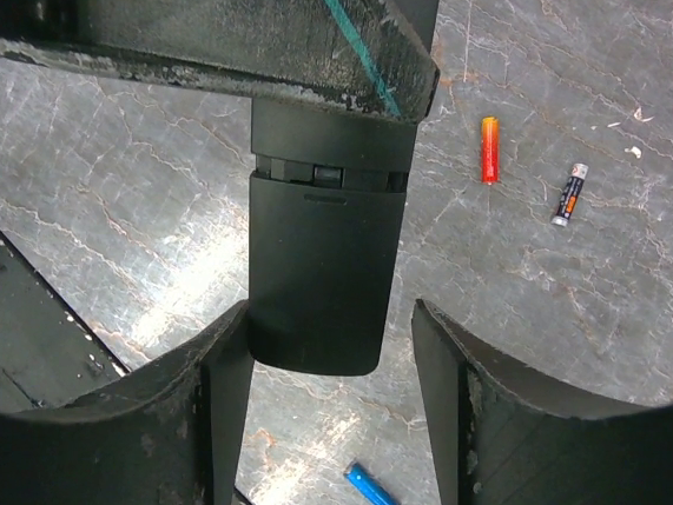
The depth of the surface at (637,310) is 29.8 cm.
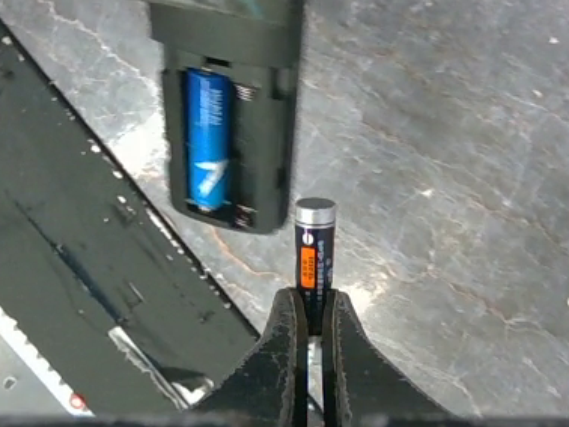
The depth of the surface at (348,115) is 30.8 cm.
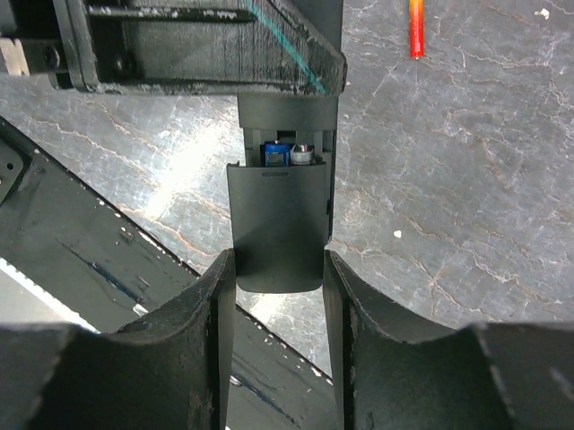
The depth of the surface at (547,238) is 30.2 cm.
